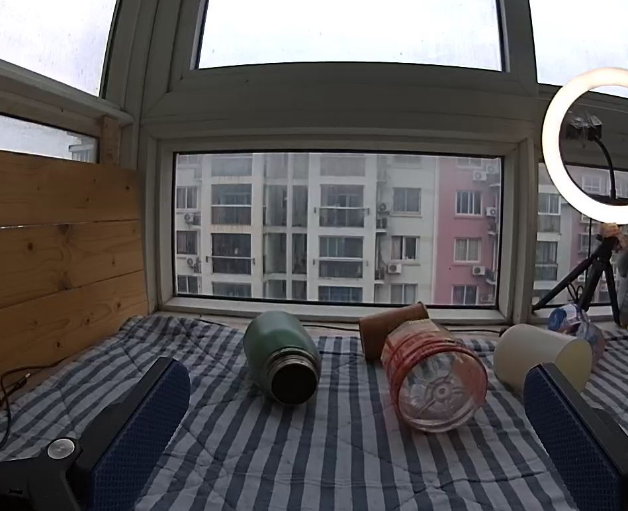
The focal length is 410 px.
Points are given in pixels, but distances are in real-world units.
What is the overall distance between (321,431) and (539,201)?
575 mm

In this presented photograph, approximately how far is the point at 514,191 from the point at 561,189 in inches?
3.61

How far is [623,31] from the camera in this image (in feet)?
1.945

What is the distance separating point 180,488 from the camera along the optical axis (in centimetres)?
23.8

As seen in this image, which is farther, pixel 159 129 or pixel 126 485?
pixel 159 129

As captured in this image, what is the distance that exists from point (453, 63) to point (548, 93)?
0.620ft

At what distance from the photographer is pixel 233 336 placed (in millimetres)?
565

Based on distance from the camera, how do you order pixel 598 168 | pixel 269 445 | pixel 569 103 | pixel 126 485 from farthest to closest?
1. pixel 598 168
2. pixel 569 103
3. pixel 269 445
4. pixel 126 485

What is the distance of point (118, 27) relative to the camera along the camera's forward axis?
0.631 m

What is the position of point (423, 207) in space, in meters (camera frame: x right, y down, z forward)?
(0.198, -0.087, 0.718)

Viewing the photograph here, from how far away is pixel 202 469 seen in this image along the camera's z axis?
264 mm

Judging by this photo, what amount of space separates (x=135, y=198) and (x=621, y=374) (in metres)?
0.796

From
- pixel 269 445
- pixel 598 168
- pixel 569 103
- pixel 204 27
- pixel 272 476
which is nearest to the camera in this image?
pixel 272 476

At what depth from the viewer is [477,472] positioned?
9.98 inches

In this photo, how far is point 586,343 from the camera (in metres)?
0.337

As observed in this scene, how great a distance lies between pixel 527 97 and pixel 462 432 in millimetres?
570

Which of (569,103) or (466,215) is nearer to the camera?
(569,103)

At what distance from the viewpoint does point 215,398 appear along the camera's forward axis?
38.1 centimetres

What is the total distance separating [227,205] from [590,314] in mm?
726

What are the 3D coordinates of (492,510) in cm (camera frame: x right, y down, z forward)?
(11.1, 16.8, 20.9)

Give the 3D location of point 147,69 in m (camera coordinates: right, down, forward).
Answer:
(-0.327, -0.349, 0.679)

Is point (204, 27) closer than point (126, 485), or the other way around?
point (126, 485)

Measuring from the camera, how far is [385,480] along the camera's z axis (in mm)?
256
